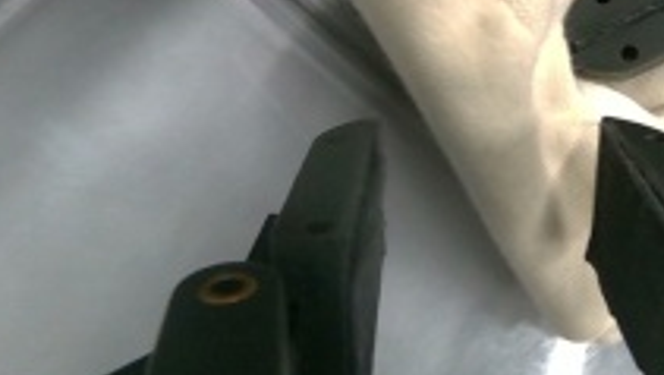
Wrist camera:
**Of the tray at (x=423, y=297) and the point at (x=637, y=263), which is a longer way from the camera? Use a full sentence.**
Between the tray at (x=423, y=297) and the point at (x=637, y=263), the one lying at greater depth is the tray at (x=423, y=297).

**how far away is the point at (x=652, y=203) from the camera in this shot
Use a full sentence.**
Looking through the camera, the point at (x=652, y=203) is about 7.4 centimeters away.

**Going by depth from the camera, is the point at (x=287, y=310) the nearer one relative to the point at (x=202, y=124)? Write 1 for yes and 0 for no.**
1

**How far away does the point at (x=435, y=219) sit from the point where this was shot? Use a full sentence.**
The camera sees the point at (x=435, y=219) at a depth of 13.0 centimeters.

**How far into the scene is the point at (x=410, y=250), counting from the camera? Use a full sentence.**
The point at (x=410, y=250) lies at roughly 12.7 centimeters from the camera.

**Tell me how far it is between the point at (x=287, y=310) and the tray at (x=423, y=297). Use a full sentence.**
The direct distance between the point at (x=287, y=310) and the tray at (x=423, y=297) works out to 6.0 centimeters.

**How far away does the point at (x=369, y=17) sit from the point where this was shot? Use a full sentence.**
The picture puts the point at (x=369, y=17) at a depth of 10.4 centimeters.

